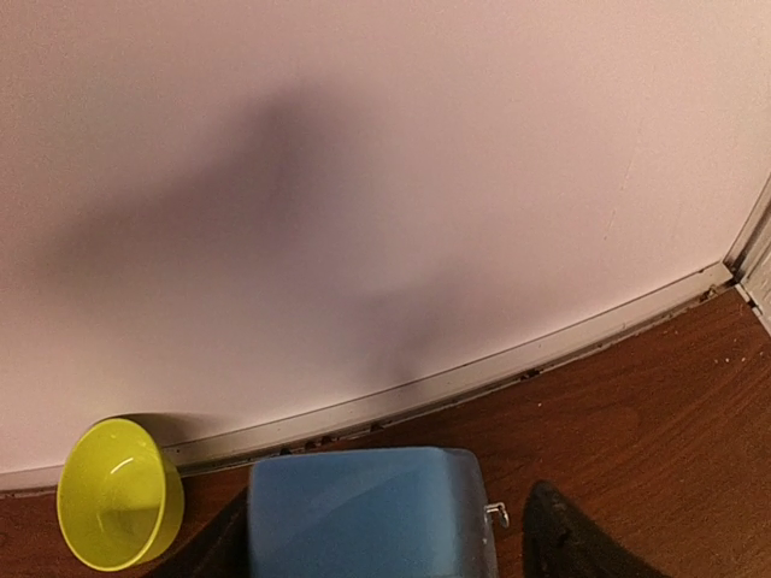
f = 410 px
### State the distance between the gripper fingertips and the metronome seen at (368, 512). Answer in mm.
Around 33mm.

